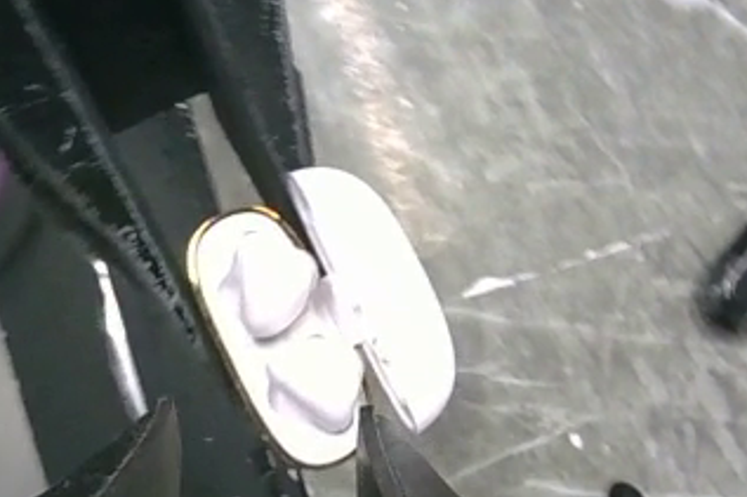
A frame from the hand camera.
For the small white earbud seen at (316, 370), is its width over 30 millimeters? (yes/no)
No.

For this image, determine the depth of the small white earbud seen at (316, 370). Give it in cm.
In camera coordinates, the small white earbud seen at (316, 370) has a depth of 16.9 centimeters.

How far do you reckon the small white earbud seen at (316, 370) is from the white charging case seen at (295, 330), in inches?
The direct distance between the small white earbud seen at (316, 370) and the white charging case seen at (295, 330) works out to 0.3 inches.

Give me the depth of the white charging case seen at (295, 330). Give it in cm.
The distance between the lens and the white charging case seen at (295, 330) is 17.1 centimeters.

